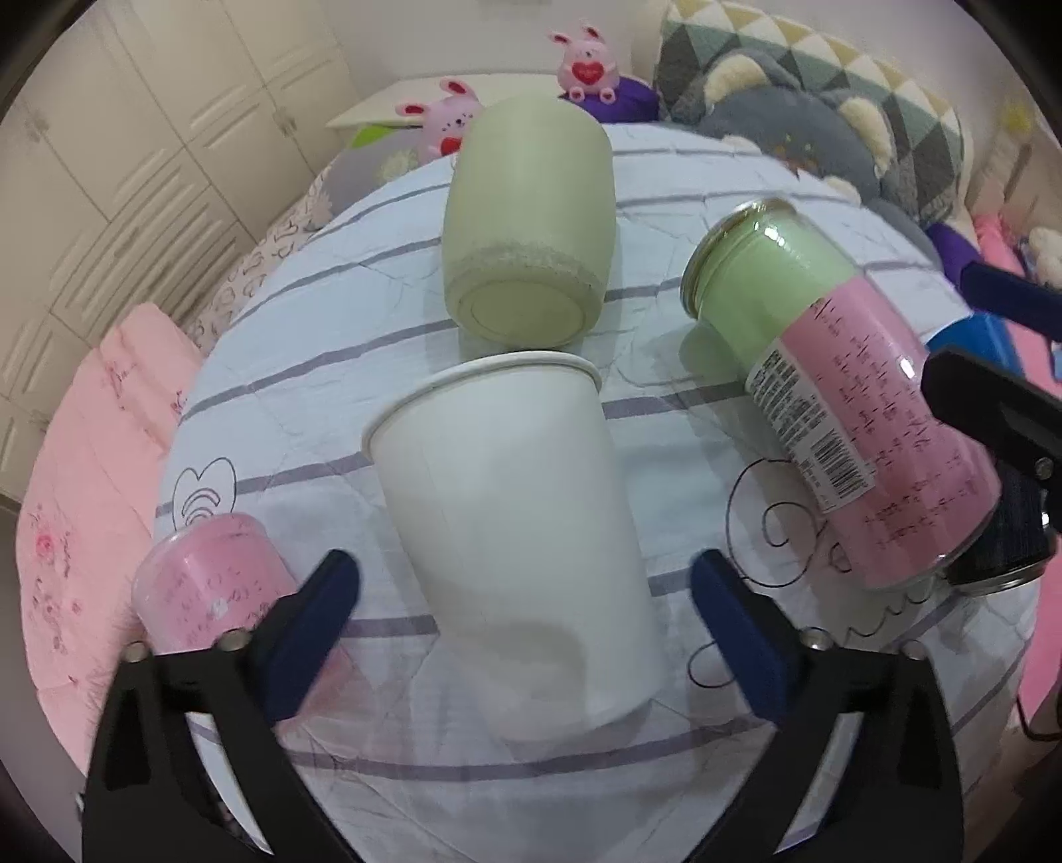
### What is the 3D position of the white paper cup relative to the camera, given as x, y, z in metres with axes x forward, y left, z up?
(0.086, 0.001, -0.023)

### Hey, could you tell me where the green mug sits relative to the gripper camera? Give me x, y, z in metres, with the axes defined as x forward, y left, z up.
(0.123, -0.002, 0.070)

